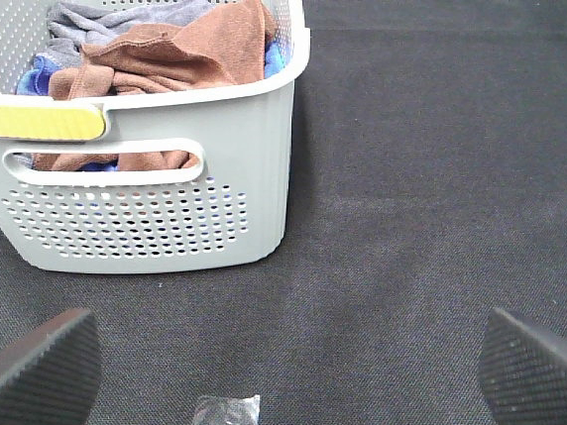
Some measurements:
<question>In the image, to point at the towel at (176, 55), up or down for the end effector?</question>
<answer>up</answer>
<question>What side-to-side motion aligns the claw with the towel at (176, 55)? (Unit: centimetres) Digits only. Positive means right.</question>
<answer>-10</answer>
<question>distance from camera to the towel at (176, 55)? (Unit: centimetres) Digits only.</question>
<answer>44</answer>
